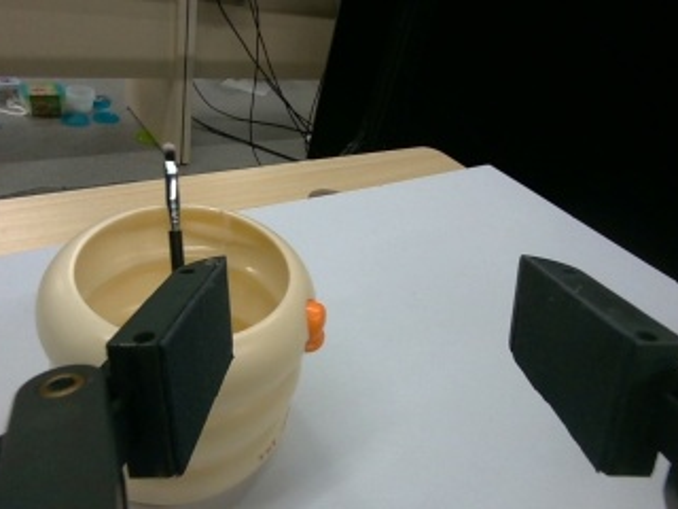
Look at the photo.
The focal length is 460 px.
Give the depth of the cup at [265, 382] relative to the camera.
165 millimetres

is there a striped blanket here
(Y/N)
N

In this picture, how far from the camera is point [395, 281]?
362 millimetres

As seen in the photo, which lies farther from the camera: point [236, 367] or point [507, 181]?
Point [507, 181]

